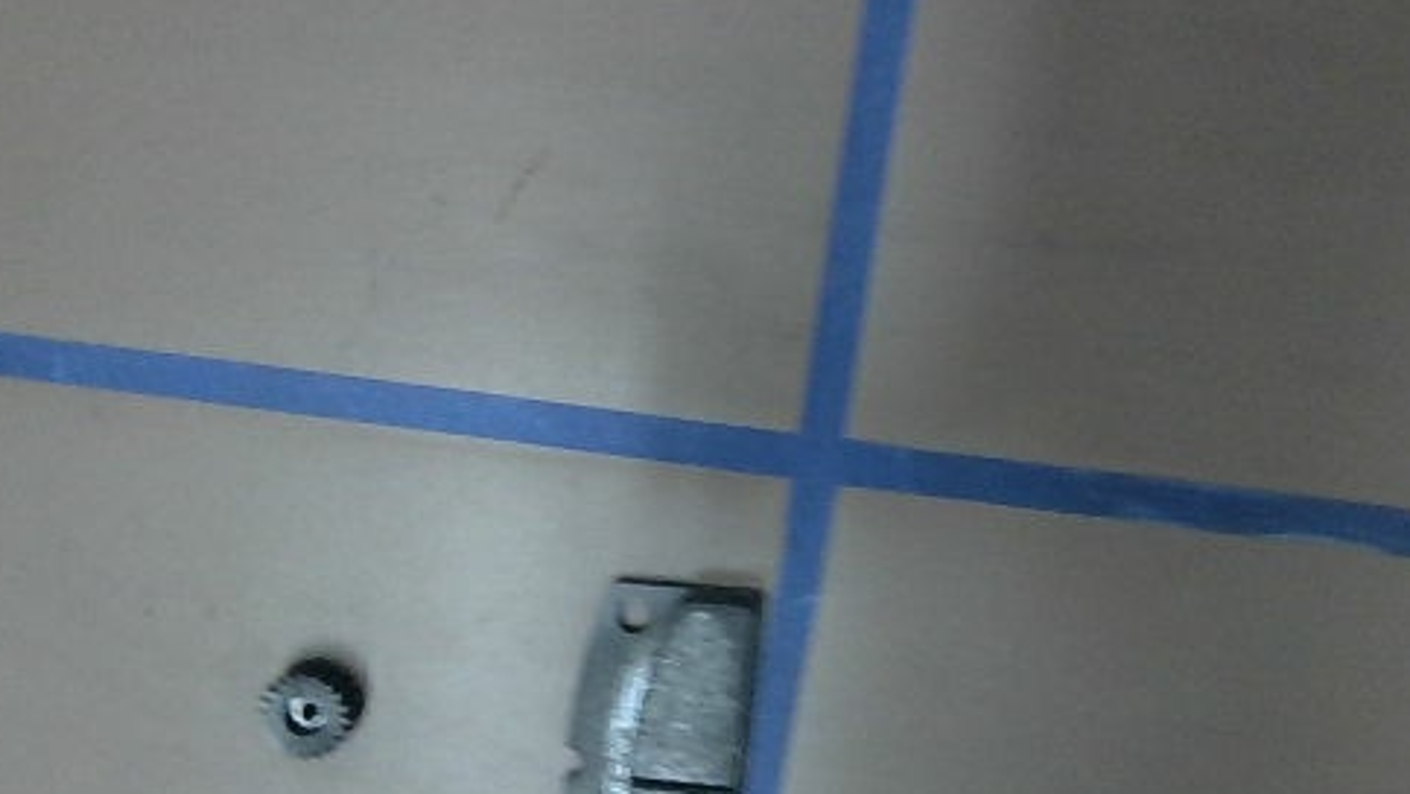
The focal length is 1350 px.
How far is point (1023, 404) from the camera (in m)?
0.285
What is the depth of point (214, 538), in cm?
31.0
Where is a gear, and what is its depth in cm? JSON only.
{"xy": [316, 702], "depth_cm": 30.8}
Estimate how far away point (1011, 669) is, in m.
0.299
